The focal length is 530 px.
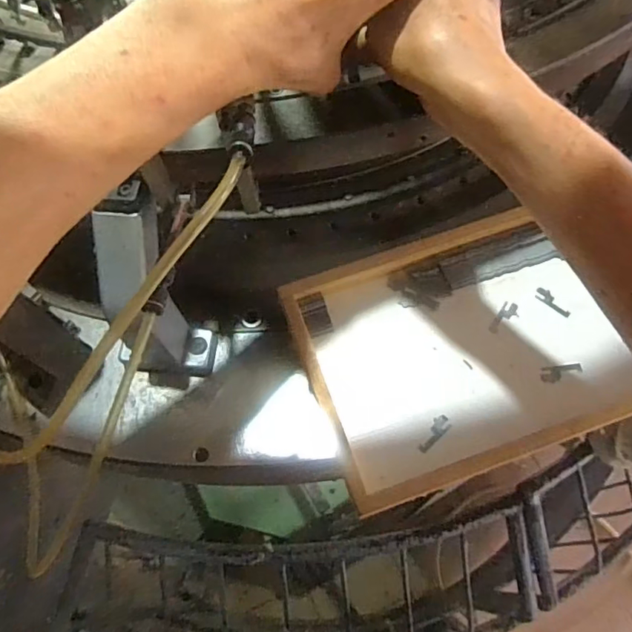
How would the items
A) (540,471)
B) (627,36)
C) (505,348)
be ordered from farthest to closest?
(540,471), (505,348), (627,36)

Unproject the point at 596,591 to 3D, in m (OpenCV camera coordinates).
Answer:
(0.748, 0.734, 1.414)

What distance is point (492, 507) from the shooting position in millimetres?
603

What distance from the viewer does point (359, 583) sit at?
152.8cm

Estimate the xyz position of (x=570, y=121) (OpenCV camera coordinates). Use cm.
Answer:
(12.3, -9.4, 25.6)

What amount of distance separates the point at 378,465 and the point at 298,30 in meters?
0.306

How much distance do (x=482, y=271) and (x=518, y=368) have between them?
9.2 cm

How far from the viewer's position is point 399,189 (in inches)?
20.62

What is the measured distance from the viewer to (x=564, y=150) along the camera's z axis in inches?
10.00

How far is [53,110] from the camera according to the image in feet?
0.689

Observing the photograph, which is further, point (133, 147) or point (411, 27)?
point (411, 27)

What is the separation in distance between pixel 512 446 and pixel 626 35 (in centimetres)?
29.4

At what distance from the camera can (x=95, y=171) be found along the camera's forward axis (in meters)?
0.220

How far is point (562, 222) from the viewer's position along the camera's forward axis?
0.883ft

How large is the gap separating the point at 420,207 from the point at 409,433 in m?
0.222

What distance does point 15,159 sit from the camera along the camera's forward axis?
0.204 m

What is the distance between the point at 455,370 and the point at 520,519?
27.6cm

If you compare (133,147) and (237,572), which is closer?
(133,147)

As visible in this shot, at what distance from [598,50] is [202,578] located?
1.408m

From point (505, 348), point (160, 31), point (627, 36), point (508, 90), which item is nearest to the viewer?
point (160, 31)

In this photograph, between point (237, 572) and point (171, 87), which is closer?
point (171, 87)

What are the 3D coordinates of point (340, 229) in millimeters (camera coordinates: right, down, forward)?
(25, -85, 525)

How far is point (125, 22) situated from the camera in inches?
8.82
